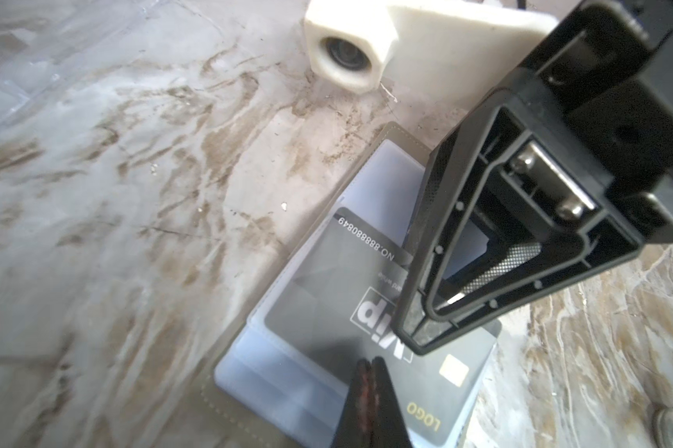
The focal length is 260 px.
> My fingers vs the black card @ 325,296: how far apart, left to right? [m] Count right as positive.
-0.020
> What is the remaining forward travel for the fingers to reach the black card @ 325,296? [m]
0.027
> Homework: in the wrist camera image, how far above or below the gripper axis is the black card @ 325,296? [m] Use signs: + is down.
-0.009
